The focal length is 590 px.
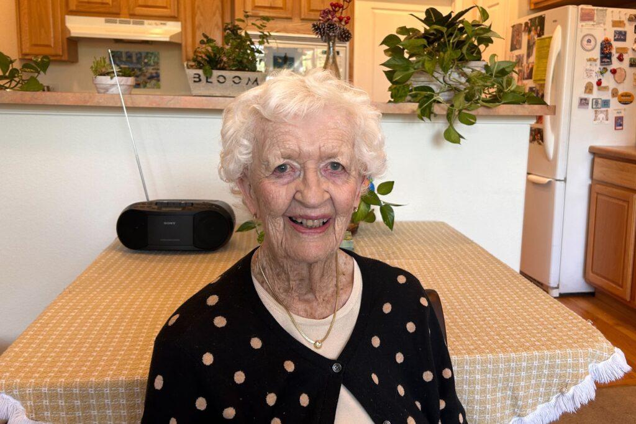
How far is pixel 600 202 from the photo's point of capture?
128 inches

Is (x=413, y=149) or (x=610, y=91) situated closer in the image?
(x=413, y=149)

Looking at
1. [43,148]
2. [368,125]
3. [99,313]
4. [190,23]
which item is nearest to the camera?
[368,125]

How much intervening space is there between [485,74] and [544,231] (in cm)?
186

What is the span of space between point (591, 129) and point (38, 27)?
3.36m

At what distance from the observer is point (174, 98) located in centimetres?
181

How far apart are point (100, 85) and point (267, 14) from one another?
2.12 metres

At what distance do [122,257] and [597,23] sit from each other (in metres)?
2.82

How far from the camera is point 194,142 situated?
6.33 feet

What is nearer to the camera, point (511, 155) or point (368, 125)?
point (368, 125)

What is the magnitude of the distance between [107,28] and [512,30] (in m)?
2.53

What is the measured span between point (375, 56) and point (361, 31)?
0.20 m

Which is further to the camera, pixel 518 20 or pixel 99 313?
pixel 518 20

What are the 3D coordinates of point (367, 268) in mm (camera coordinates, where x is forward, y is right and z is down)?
(1044, 87, 99)

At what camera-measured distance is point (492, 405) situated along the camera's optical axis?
3.45ft

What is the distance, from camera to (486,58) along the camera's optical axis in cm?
416

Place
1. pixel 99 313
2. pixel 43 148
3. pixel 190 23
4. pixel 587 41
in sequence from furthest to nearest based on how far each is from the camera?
1. pixel 190 23
2. pixel 587 41
3. pixel 43 148
4. pixel 99 313

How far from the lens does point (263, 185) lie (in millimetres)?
920

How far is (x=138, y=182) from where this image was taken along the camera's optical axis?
1.94m

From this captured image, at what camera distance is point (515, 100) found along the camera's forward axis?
1917 millimetres

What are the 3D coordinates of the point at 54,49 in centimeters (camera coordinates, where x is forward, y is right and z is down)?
(379, -168, -104)

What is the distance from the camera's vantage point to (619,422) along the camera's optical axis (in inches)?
85.4

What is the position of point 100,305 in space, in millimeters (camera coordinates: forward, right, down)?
(1221, -448, 193)
